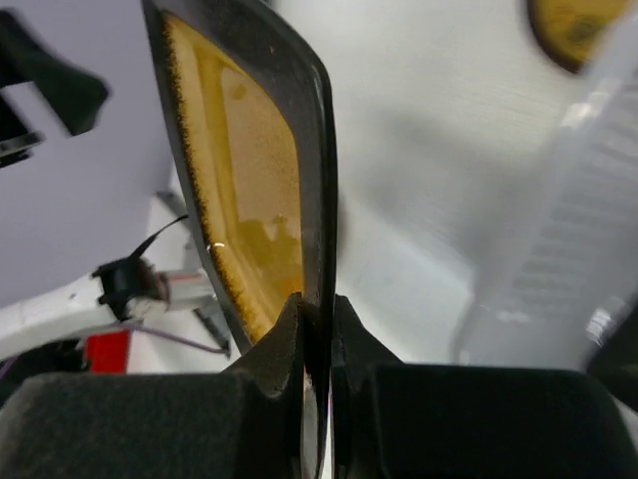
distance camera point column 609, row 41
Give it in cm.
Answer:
Maybe 25.4 centimeters.
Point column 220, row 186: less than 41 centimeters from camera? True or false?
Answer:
True
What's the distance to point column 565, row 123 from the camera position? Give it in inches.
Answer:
Roughly 10.8 inches.
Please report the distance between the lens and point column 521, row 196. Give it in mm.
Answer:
That's 297 millimeters.
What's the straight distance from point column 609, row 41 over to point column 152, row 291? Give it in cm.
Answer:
Approximately 55.7 centimeters.
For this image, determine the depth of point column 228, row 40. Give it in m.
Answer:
The depth is 0.125 meters.
